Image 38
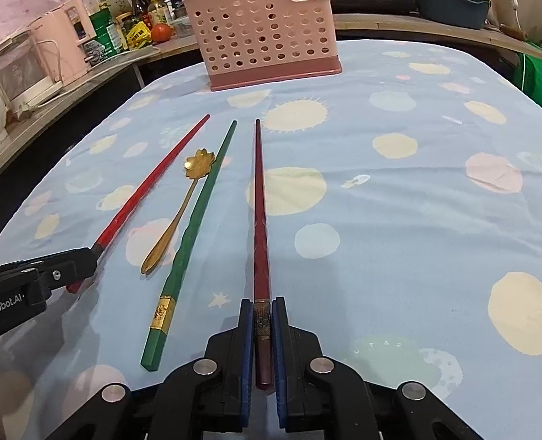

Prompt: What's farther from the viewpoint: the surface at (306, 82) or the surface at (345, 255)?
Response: surface at (306, 82)

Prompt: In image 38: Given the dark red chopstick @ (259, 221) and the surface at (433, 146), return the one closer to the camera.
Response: dark red chopstick @ (259, 221)

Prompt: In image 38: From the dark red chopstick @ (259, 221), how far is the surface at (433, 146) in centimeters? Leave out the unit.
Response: 14.5

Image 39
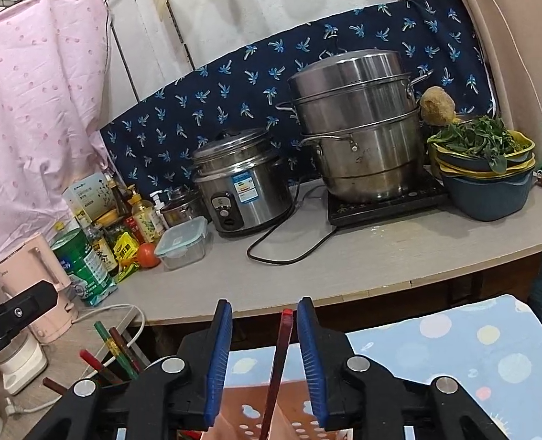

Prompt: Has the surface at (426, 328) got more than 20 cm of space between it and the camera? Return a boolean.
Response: True

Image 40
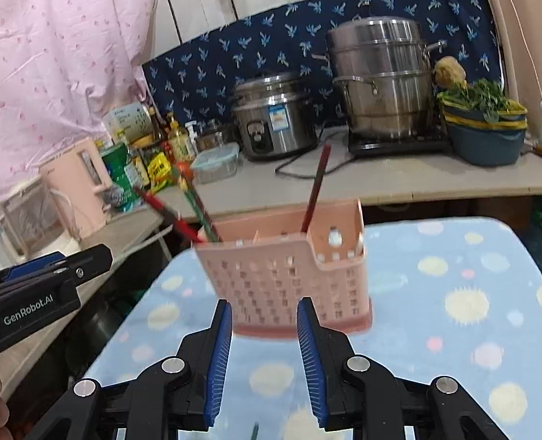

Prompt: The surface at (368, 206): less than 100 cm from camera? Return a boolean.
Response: True

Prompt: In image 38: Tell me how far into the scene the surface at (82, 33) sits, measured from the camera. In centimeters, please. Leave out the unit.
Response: 59.6

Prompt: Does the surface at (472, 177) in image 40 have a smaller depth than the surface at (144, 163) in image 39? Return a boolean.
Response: True

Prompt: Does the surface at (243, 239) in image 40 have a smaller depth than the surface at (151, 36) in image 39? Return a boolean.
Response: True

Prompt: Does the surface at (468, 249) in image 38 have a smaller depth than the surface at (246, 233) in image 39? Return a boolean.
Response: True

